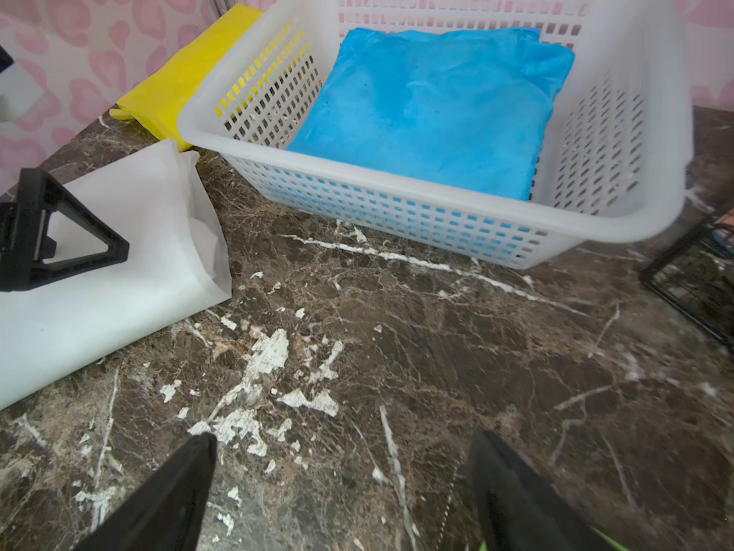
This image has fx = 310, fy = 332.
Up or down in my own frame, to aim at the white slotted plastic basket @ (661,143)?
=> up
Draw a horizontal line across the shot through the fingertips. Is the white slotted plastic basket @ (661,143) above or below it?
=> above
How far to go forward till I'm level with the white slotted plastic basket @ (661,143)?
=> 13.2 cm
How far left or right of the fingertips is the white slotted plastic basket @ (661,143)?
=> right by 18.8 cm
